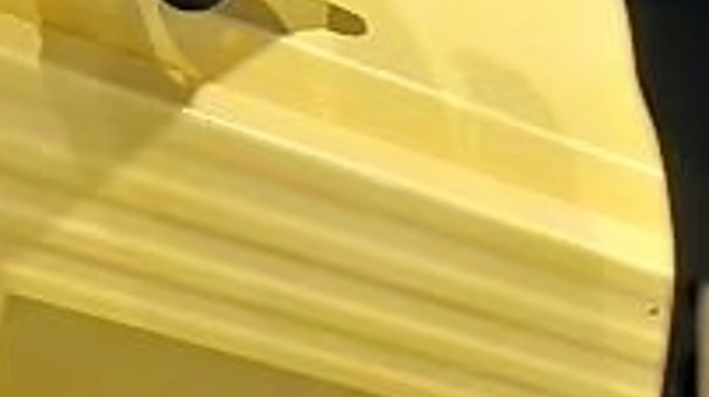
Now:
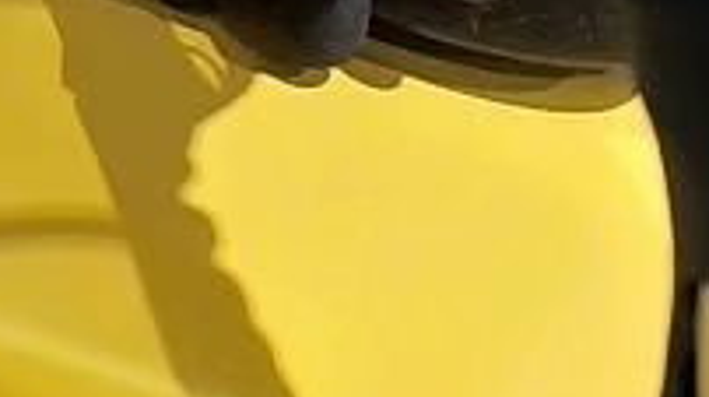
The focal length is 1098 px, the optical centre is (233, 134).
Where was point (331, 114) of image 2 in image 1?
out of view
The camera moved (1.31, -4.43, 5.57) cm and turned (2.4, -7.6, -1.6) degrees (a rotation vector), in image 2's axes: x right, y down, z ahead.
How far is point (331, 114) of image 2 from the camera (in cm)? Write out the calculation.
In image 1: out of view, so can't triangulate
Estimated depth ≈ 15.7 cm
